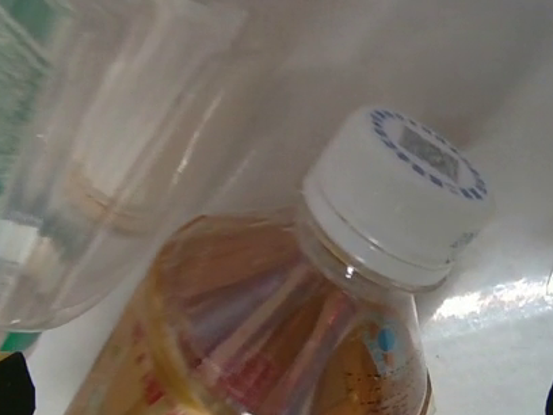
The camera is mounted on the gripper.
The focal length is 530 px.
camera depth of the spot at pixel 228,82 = 14cm
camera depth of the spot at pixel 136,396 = 10cm
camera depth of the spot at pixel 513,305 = 12cm
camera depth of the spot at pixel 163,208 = 16cm
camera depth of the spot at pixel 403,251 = 9cm
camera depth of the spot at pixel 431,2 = 11cm
